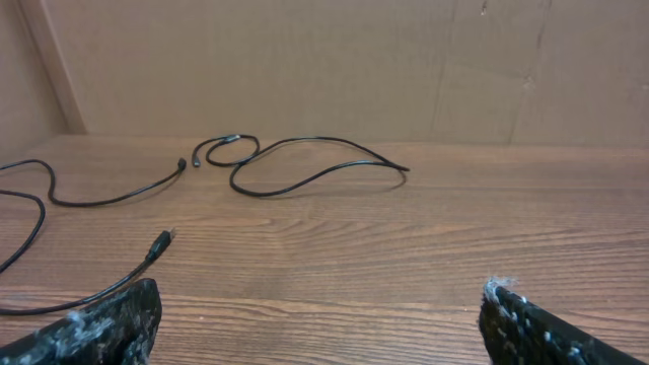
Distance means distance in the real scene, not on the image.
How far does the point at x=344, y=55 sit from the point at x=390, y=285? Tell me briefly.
Estimated: 391mm.
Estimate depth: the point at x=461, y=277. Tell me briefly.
Roughly 325mm from the viewpoint.
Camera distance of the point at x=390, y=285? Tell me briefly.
Somewhere near 316mm.
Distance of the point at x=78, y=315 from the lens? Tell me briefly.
Somewhere near 68mm.
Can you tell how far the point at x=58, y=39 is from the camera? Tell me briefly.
Maybe 559mm.
